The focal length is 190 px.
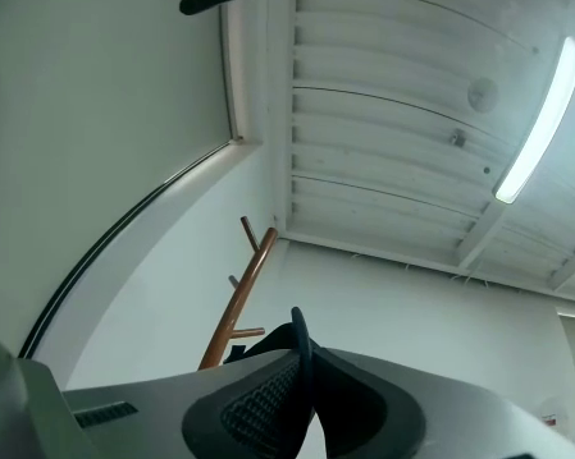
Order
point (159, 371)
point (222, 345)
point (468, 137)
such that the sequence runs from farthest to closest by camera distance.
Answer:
point (468, 137) > point (159, 371) > point (222, 345)

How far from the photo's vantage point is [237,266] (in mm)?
1214

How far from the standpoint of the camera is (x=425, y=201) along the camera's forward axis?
4.384ft

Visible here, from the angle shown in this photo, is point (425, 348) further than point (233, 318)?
Yes

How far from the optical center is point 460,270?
1387 mm

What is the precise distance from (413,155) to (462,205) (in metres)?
0.64

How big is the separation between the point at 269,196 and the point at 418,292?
1537 mm

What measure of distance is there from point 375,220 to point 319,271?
2.264 feet

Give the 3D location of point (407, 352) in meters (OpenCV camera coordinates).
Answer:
(0.865, 0.895, 1.069)

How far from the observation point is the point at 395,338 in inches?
45.83

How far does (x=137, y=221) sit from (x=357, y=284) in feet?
5.10

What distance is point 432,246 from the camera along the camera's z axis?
5.111 feet

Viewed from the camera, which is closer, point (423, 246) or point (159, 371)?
point (159, 371)

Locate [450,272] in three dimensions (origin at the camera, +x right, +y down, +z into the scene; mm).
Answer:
(1645, 413, 1515)

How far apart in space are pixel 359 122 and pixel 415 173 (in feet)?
1.85

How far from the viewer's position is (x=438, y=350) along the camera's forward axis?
1.02 meters

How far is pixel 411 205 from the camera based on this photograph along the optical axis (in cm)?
140.3

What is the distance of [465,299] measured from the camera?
4.238ft

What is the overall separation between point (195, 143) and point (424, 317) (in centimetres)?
201.3

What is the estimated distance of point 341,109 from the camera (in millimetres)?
1168

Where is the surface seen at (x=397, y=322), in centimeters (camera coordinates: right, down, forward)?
(85.6, 73.0, 125.0)

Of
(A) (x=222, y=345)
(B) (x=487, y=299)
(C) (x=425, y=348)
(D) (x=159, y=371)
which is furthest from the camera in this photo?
(B) (x=487, y=299)

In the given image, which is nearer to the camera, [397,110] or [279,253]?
[397,110]
